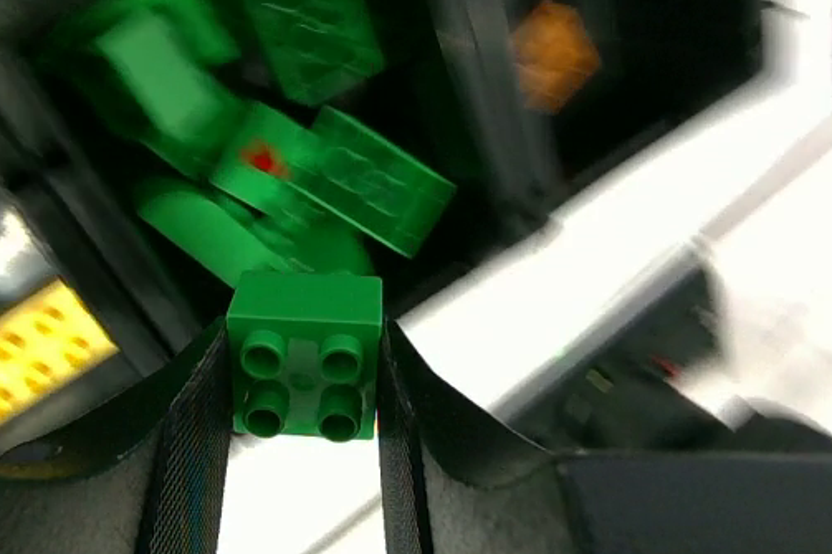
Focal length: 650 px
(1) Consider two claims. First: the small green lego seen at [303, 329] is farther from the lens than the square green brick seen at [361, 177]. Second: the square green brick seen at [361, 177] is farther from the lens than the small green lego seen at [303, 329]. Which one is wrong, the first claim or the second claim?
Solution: The first claim.
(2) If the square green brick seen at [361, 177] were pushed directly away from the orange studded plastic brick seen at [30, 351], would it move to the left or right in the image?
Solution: Right.
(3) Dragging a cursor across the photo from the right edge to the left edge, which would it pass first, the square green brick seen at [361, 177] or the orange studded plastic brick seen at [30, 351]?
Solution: The square green brick.
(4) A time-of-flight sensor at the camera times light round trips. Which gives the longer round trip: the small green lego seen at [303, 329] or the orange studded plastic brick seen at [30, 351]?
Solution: The orange studded plastic brick.
